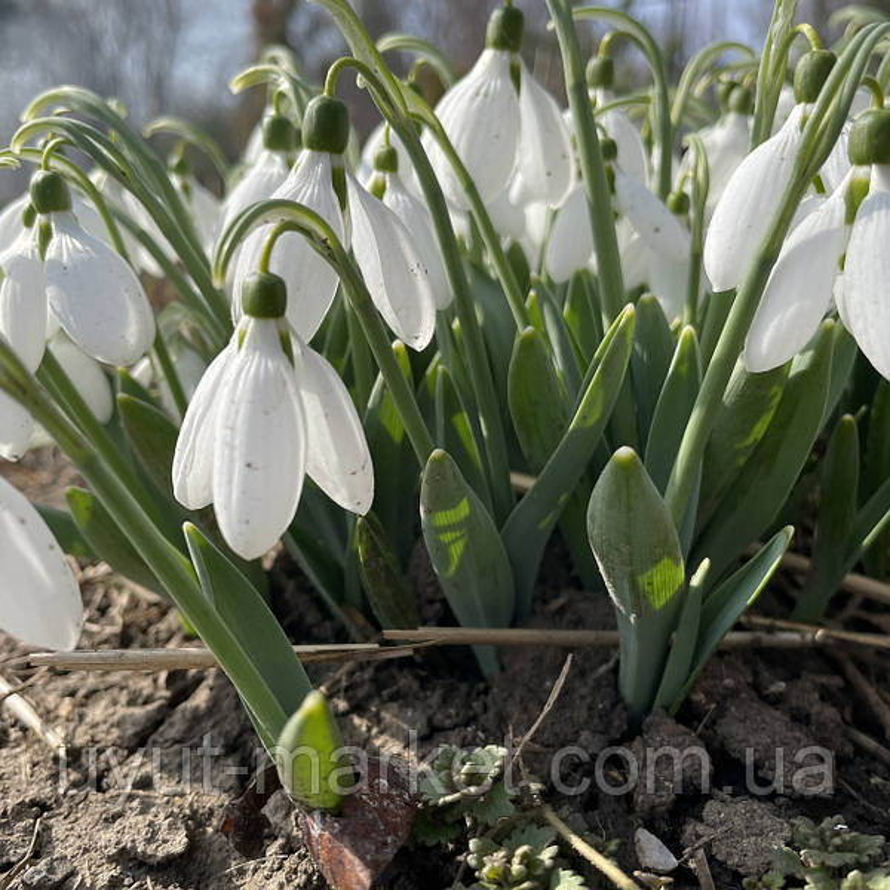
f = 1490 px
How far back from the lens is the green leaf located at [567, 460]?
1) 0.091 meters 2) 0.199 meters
2) 0.199 meters
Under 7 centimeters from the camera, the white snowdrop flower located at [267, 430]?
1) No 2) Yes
1) No
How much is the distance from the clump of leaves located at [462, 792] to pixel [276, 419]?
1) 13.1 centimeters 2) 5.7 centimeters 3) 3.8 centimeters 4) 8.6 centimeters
2) 5.7 centimeters
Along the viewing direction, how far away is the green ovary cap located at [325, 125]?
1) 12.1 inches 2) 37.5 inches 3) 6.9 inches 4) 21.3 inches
3) 6.9 inches
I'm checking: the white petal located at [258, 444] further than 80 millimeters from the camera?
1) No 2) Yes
2) Yes
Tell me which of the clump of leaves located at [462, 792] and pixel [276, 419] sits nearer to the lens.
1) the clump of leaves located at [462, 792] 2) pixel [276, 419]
2) pixel [276, 419]
